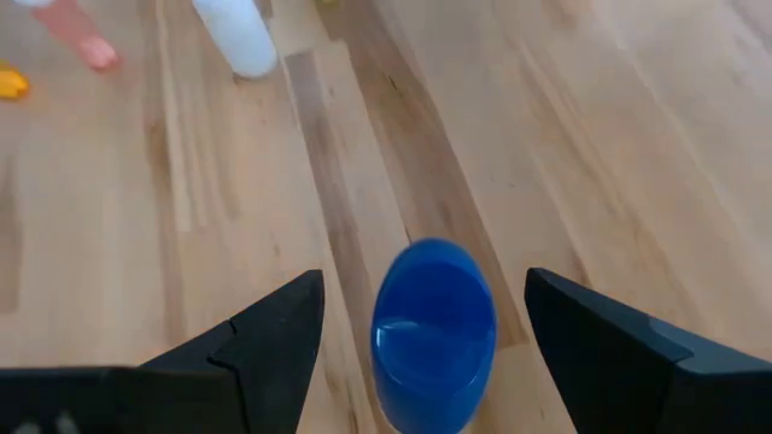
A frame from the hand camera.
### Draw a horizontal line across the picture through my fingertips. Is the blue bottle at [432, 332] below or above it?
In the picture, the blue bottle at [432, 332] is below the fingertips.

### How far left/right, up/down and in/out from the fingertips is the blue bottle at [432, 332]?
Relative to the jaws and in their own frame, the blue bottle at [432, 332] is 1 mm to the right, 19 mm down and 4 mm forward.

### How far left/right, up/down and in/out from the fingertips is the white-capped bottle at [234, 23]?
Relative to the jaws and in their own frame, the white-capped bottle at [234, 23] is 107 mm to the left, 83 mm up and 164 mm forward.

